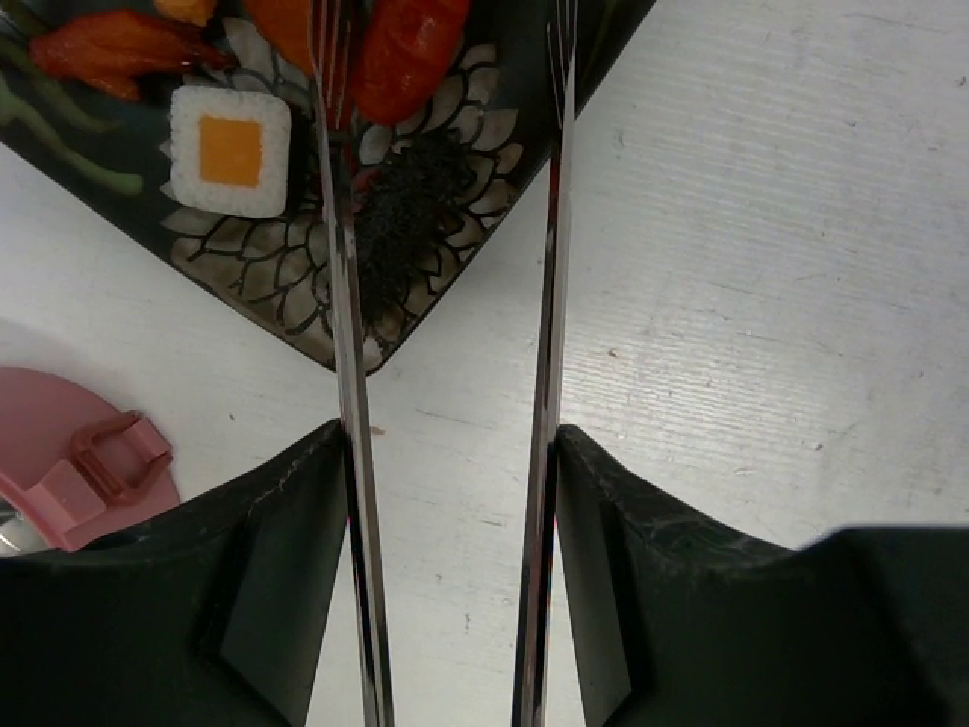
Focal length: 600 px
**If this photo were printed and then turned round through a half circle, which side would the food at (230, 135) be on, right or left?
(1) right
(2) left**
(1) right

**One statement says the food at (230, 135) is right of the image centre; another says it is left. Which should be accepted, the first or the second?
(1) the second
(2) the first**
(1) the second

